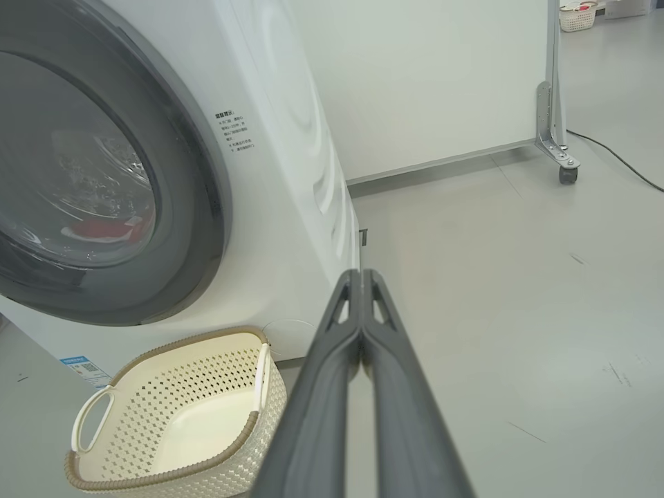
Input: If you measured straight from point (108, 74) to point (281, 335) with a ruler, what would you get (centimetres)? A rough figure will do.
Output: Just about 40 cm.
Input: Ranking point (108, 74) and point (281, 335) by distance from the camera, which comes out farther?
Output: Point (281, 335) lies farther out.
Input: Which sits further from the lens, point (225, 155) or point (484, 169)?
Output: Point (484, 169) is the more distant one.
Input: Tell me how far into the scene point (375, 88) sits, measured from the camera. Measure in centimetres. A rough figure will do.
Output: 86 cm.
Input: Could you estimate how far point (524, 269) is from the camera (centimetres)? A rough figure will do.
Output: It's about 63 cm away.
